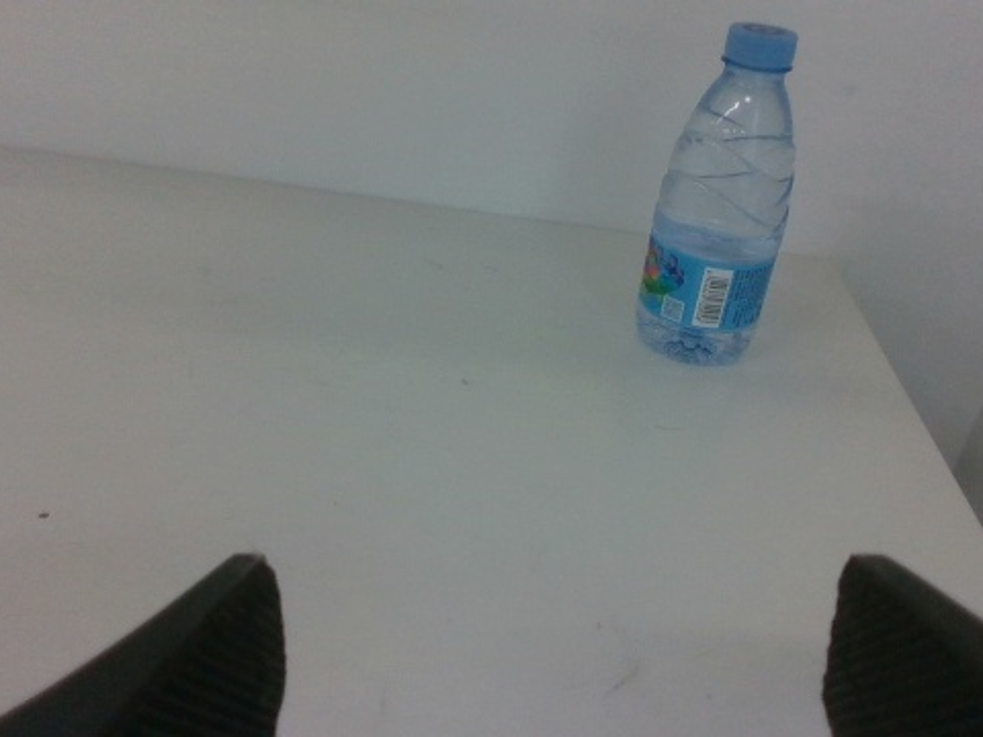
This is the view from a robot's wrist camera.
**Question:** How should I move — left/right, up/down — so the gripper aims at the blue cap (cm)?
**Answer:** right: 10.2 and up: 5.9

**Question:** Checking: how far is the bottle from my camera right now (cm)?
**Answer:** 44.4

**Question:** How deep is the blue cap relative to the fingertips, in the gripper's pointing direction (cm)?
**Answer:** 34.5

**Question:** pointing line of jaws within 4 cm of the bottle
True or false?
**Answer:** false

